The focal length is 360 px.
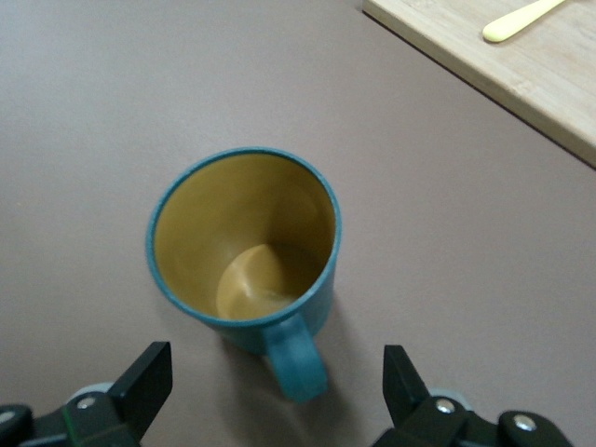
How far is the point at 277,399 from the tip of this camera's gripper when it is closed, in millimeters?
53

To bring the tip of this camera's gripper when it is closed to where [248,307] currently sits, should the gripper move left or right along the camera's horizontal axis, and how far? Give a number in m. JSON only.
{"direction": "left", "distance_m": 0.023}

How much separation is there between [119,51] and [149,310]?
279 mm

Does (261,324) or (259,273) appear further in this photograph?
(259,273)

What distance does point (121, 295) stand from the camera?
239mm

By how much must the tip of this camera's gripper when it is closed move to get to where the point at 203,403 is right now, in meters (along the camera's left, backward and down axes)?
(0.045, -0.041, 0.039)

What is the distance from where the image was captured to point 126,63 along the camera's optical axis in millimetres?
353

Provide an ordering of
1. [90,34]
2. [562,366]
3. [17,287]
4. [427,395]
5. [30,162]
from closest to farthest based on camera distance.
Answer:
[427,395], [562,366], [17,287], [30,162], [90,34]

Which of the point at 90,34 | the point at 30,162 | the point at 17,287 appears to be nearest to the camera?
the point at 17,287

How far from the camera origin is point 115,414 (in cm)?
10.2

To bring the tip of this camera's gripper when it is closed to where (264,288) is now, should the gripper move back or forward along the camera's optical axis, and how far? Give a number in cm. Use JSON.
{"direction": "forward", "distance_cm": 7.2}

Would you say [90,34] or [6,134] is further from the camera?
[90,34]

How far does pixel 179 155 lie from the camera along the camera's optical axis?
294mm

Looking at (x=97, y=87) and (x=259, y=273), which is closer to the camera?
(x=259, y=273)

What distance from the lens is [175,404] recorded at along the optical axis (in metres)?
0.206

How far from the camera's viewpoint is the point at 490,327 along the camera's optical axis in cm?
21.6

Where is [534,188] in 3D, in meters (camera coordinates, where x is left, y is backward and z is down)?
(-0.169, -0.260, -0.028)

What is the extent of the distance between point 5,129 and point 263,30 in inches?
10.09

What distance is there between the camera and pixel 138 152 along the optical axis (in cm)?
29.7

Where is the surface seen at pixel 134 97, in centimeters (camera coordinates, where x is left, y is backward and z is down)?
(15.3, -32.9, -12.0)

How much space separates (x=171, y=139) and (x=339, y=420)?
0.805 ft

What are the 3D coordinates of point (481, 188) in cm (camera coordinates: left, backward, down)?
(-13.2, -26.3, -2.8)

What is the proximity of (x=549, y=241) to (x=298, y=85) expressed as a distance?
234 mm

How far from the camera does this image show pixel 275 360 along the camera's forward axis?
0.447 ft

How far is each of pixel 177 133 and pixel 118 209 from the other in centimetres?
8.1

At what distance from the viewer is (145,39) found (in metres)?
0.370

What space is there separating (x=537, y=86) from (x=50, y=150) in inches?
15.96
